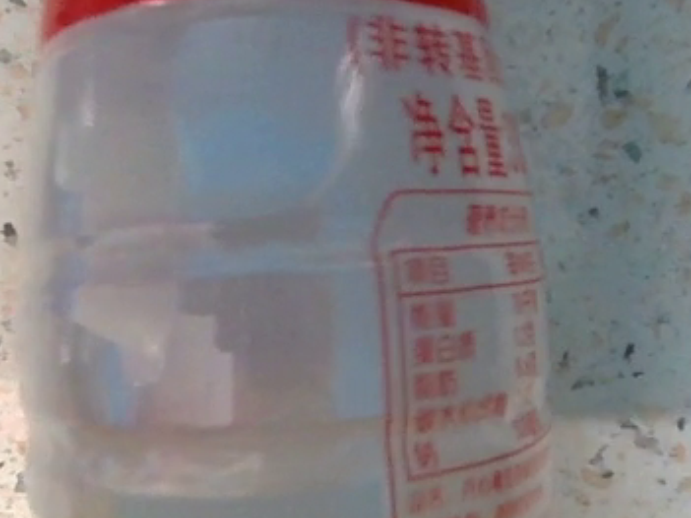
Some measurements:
depth from camera for the surface at x=18, y=48
A rough figure will do. Tell me briefly. -> About 11 cm from the camera.
What's the range from the camera to the surface at x=251, y=302? A rough figure will do. Tell me briefly. -> 7 cm, roughly.
Work out how far the surface at x=144, y=217 is from the surface at x=18, y=48. A rough figure will do. Tell me briefly. -> About 6 cm apart.
Roughly how far is the surface at x=583, y=225 from the surface at x=221, y=390 in the actual scene? A rough figure will do. Tell me briefly. -> About 7 cm apart.
Need to know if the surface at x=443, y=233 is further from the camera than the surface at x=583, y=225. (Y/N) -> N
Between the surface at x=144, y=217 and the surface at x=36, y=30, which is at greater depth? Tell me briefly. -> The surface at x=36, y=30 lies farther out.
Could you check if the surface at x=221, y=390 is closer to the camera than 3 cm? (Y/N) -> N
The surface at x=251, y=302 is how far from the surface at x=36, y=30? A rough figure will do. Tell me briefly. -> Just about 7 cm.
